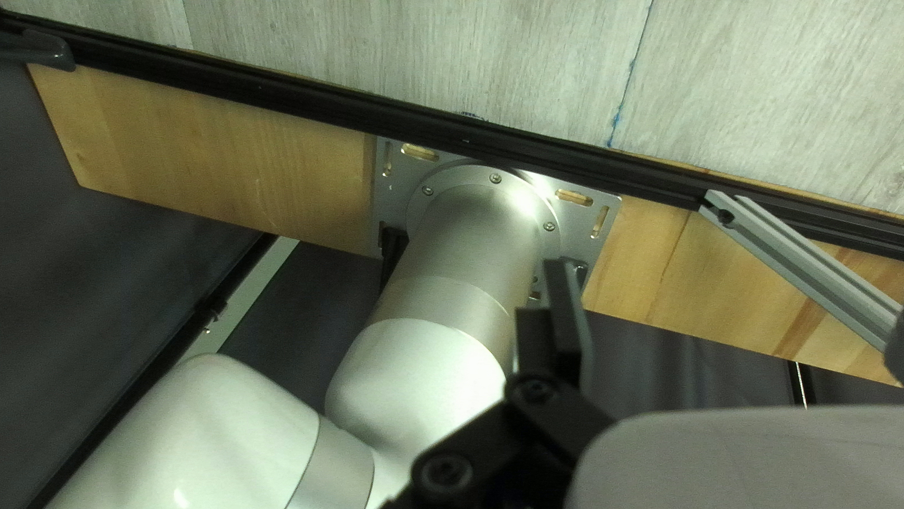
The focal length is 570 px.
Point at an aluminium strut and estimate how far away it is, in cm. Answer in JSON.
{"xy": [800, 265], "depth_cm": 33.9}
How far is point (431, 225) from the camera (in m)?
0.377
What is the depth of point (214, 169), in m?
0.484
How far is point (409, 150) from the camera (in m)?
0.426
